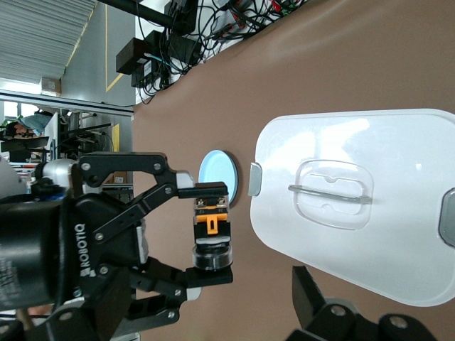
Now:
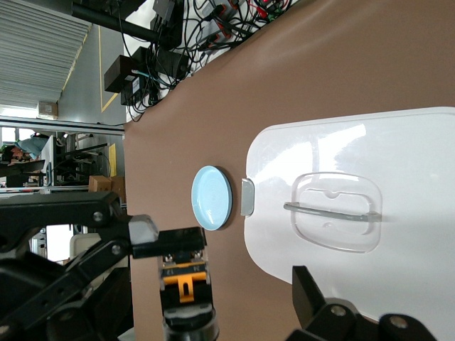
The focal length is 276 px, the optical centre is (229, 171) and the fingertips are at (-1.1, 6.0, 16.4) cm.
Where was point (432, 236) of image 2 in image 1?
[412, 217]
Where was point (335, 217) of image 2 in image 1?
[333, 198]
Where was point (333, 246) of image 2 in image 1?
[328, 224]
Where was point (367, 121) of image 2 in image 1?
[367, 117]
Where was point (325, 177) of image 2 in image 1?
[326, 165]
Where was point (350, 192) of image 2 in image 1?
[346, 178]
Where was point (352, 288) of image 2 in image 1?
[342, 260]
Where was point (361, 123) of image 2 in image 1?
[361, 119]
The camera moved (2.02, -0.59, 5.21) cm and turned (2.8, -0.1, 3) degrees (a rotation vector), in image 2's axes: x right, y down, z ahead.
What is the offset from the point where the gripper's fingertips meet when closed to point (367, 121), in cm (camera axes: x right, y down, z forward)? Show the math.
Same point in image 1: (367, 117)
Lens distortion: small
Without the rotation = (367, 117) rotated by (-2.8, 0.1, -3) degrees = (364, 124)
Disparity in x = 364 − 367 = -3 px, too small to triangulate
Estimated depth ≈ 31.6 cm
Right of the camera ≈ 16.0 cm
Down from the camera ≈ -5.8 cm
Offset = (right, down, depth) − fingertips = (16.0, -5.8, 31.6) − (-1.1, 6.0, 16.4) = (17.1, -11.8, 15.2) cm
Is that point where the fingertips would close? no
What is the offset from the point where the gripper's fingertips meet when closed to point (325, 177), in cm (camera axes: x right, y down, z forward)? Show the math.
Same point in image 1: (326, 165)
Lens distortion: small
Without the rotation = (326, 165) rotated by (-2.8, 0.1, -3) degrees = (326, 173)
Disparity in y = 173 − 177 = -4 px, too small to triangulate
Estimated depth ≈ 35.8 cm
Right of the camera = (x − centre x) × depth ÷ focal length = (325 − 229) × 35.8 ÷ 276 = 12.5 cm
Down from the camera = (y − centre y) × depth ÷ focal length = (177 − 171) × 35.8 ÷ 276 = 0.8 cm
Offset = (right, down, depth) − fingertips = (12.5, 0.8, 35.8) − (-1.1, 6.0, 16.4) = (13.6, -5.2, 19.4) cm
Is that point where the fingertips would close? no
